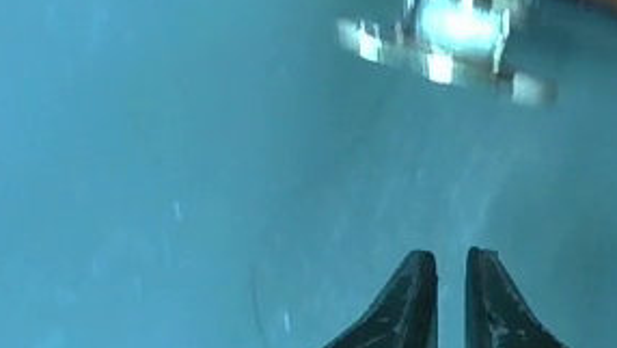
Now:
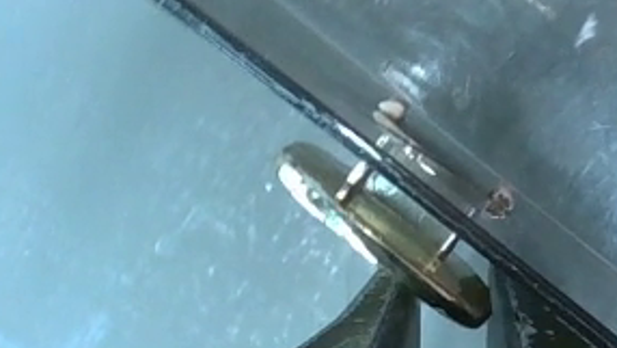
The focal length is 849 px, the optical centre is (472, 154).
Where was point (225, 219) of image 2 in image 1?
[145, 240]
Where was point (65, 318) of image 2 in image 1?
[28, 337]
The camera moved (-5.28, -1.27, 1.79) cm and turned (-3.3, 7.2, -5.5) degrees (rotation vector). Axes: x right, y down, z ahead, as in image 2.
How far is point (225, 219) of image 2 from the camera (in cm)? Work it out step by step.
Same point in image 1: (145, 240)
Lens distortion: small
With the camera's turn undone = (145, 240) rotated by (3.3, -7.2, 5.5) degrees = (12, 156)
Disparity in x = 12 - 225 = -213 px
Pixels from centre = 12 - 472 = -460 px
Depth = (focal length × move right - pixels from centre × move ahead) / disparity = (849 × (-5.28) - (-460) × 1.79) / (-213) = (-4482.72 - (-823.4)) / (-213) = -3659.32 / (-213) = 17.2 cm
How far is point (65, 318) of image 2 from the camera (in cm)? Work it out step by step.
Same point in image 1: (28, 337)
Lens distortion: small
With the camera's turn undone = (28, 337) rotated by (3.3, -7.2, 5.5) degrees = (-128, 247)
Disparity in x = -128 - 65 = -193 px
Pixels from centre = -128 - 472 = -600 px
Depth = (focal length × move right - pixels from centre × move ahead) / disparity = (849 × (-5.28) - (-600) × 1.79) / (-193) = (-4482.72 - (-1074)) / (-193) = -3408.72 / (-193) = 17.7 cm
